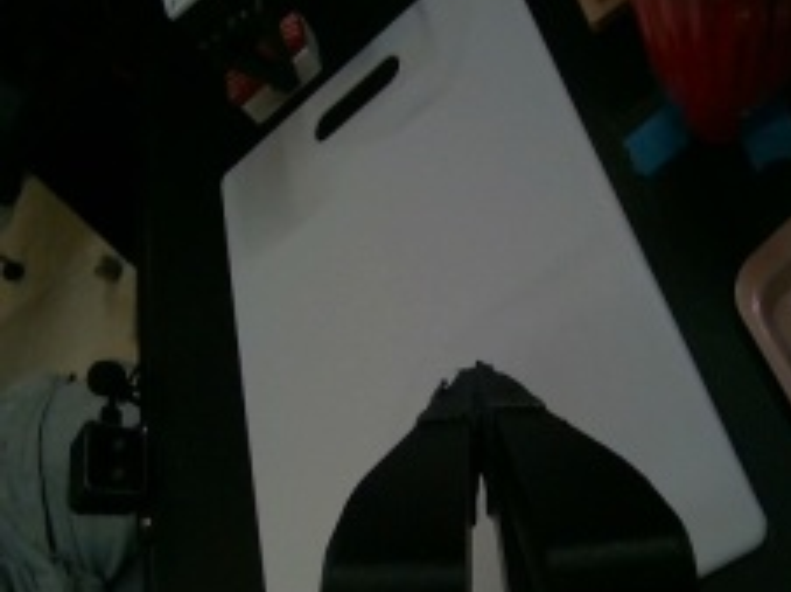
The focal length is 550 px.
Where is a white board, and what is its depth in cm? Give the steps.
Position in the image: (463, 215)
Edges: (248, 424), (636, 244)
Size in the image = √((636 - 248)² + (424 - 244)²) = 428 px
Actual size ≈ 27.1 cm
Distance = focal length × actual size / size in the image = 550 × 27.1 / 428 = 34.8 cm
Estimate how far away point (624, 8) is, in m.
0.329
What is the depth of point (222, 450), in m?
0.392
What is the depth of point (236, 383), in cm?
40.4
